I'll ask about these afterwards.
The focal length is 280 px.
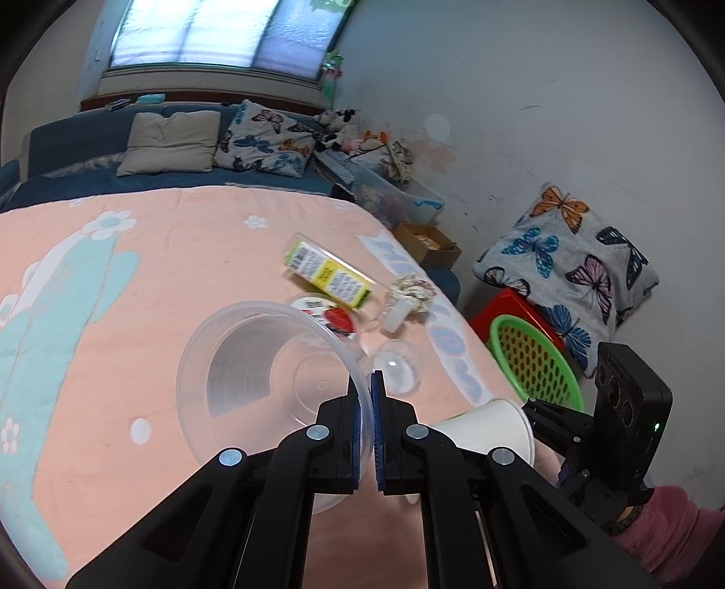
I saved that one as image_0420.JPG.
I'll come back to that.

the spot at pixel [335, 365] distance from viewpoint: 15.0 cm
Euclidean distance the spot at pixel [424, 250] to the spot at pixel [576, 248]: 61.5 cm
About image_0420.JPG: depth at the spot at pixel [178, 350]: 21.8 cm
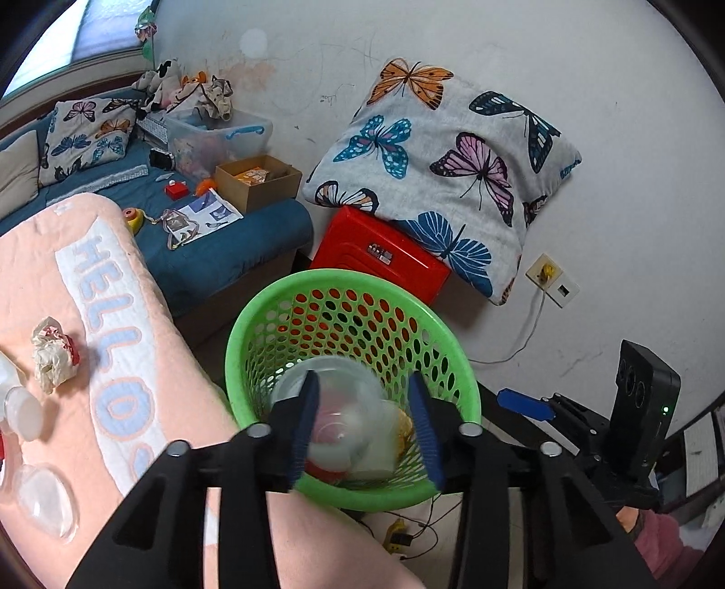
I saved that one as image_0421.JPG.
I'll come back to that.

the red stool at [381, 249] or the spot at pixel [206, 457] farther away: the red stool at [381, 249]
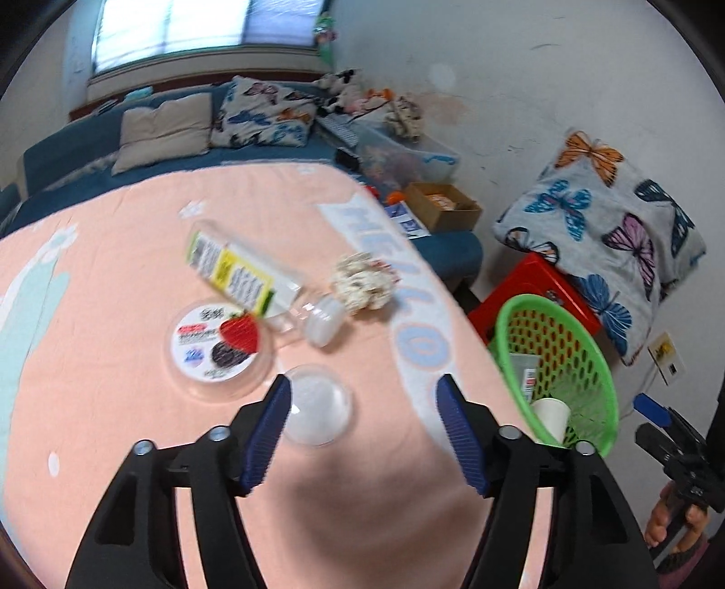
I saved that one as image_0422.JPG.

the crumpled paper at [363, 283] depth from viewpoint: 24.0 cm
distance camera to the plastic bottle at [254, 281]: 20.5 cm
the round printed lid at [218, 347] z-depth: 19.4 cm
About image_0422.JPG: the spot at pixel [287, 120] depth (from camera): 133.5 cm
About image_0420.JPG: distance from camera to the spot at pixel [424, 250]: 112.2 cm
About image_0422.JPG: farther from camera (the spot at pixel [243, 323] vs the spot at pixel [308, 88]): the spot at pixel [308, 88]
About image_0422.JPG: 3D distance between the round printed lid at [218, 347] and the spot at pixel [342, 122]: 161.0 cm
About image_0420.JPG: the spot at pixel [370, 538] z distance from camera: 16.1 cm
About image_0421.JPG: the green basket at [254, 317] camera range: 25.8 cm
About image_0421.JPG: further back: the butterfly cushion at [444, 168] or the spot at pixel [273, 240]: the spot at pixel [273, 240]
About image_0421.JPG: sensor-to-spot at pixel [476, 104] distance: 44.7 cm
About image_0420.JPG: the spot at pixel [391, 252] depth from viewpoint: 51.9 cm
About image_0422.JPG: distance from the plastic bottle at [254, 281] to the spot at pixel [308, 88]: 188.5 cm
